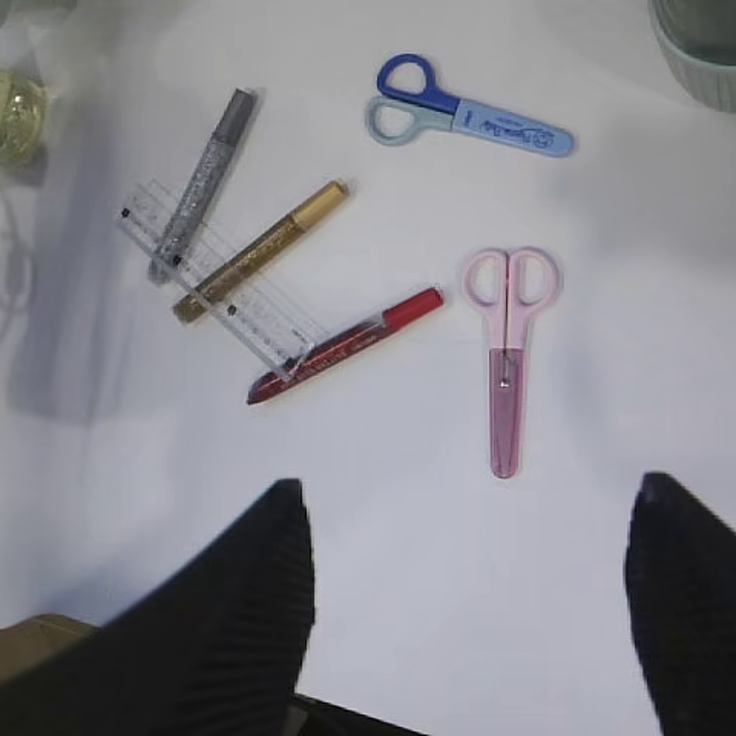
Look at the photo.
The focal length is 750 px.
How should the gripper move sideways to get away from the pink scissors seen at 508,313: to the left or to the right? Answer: left
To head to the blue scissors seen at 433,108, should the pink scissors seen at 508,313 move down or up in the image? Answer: up
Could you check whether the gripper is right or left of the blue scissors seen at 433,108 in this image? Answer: right
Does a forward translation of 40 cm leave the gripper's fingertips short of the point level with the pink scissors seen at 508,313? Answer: no
